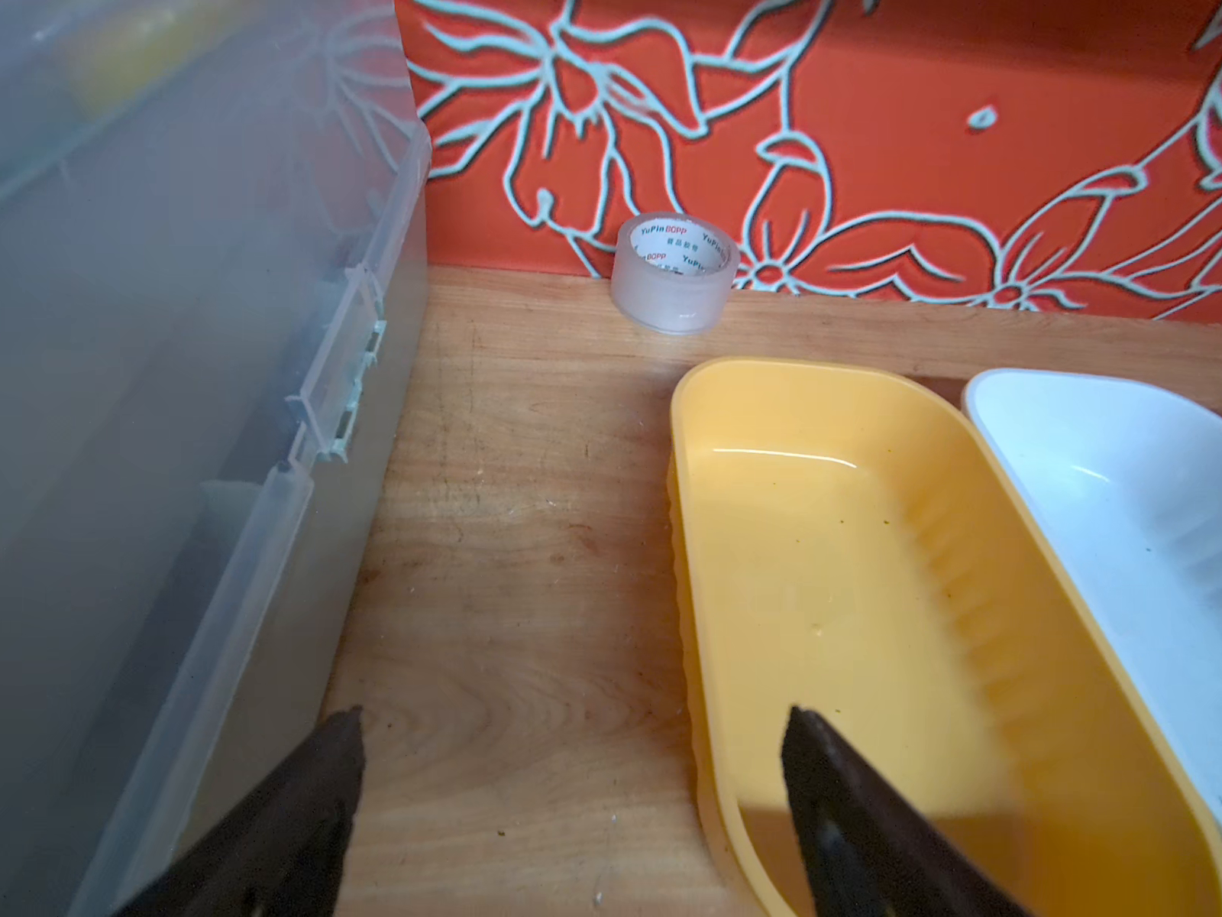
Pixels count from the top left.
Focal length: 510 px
> If the yellow tray at (877, 597) were pushed sideways toward the image's middle, would it go left or right?
[a] left
[b] right
[a]
> Suppose the yellow tray at (877, 597) gets nudged to the right in the picture; would it end up more centred?
[a] yes
[b] no
[b]
